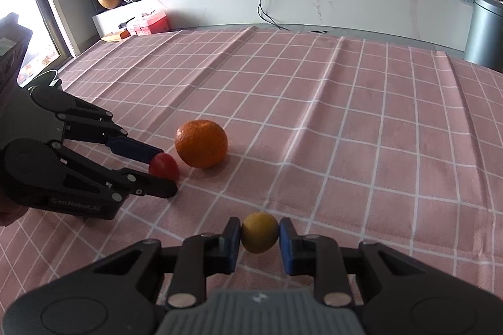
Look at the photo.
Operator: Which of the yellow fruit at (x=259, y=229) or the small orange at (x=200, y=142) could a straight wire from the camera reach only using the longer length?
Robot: the small orange
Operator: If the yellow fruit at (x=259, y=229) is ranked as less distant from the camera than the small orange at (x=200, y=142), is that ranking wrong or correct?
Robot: correct
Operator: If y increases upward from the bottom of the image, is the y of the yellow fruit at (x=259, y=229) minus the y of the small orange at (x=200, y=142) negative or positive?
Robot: negative
